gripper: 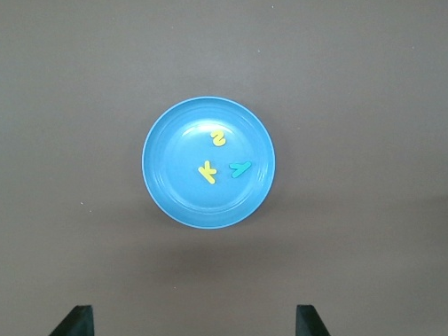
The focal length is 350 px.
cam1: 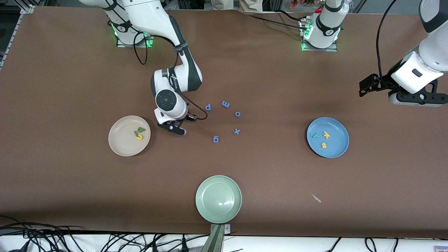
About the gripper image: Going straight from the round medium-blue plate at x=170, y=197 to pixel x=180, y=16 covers 267mm.
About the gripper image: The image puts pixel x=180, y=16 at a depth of 509mm.
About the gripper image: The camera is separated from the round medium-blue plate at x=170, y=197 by 524mm.
